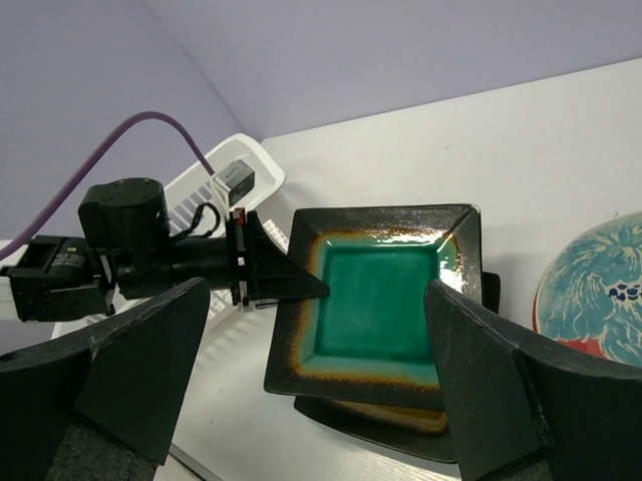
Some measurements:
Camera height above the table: 37.4 centimeters.
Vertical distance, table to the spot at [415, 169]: 0.0 centimeters.
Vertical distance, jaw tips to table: 27.6 centimeters.
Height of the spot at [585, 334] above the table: 2.6 centimeters.
